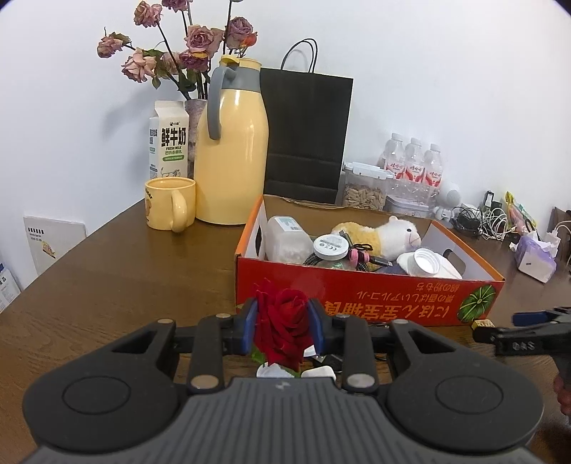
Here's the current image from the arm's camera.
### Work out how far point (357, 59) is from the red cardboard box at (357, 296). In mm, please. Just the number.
627

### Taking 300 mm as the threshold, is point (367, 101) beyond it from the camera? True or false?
true

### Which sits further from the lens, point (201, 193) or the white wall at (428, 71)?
white wall at (428, 71)

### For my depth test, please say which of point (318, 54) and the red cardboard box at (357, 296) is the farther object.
point (318, 54)

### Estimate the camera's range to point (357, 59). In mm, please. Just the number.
564

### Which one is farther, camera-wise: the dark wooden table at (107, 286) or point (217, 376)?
dark wooden table at (107, 286)

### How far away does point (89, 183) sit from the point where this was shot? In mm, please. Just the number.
692

